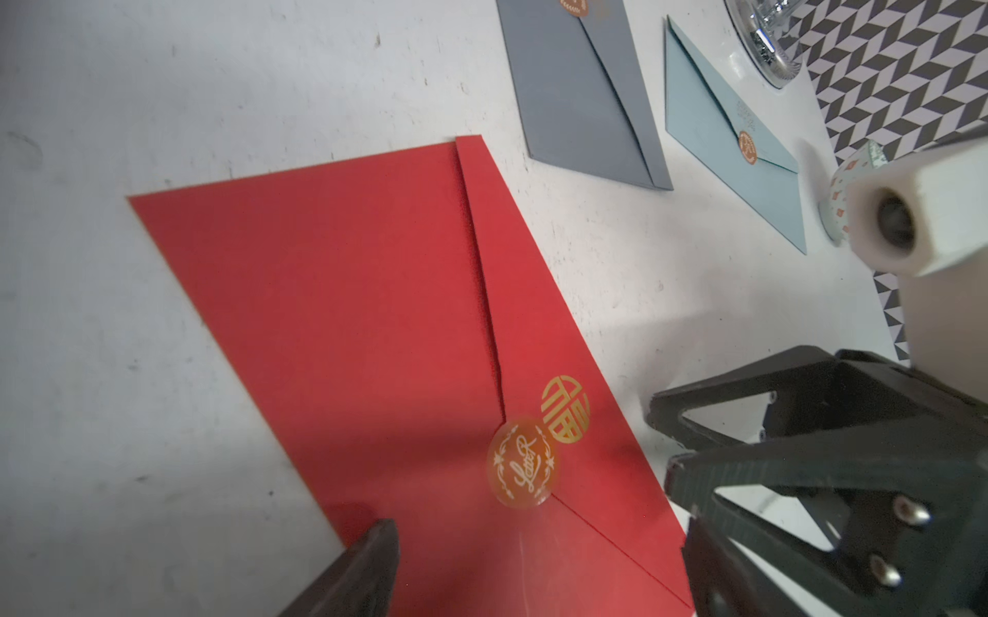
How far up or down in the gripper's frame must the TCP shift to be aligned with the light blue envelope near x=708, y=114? 11.0 centimetres up.
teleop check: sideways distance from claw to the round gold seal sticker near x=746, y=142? 20.2 centimetres to the right.
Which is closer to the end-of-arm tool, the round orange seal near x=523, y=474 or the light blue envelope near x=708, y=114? The round orange seal.
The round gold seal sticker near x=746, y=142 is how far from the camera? Around 31.5 centimetres.
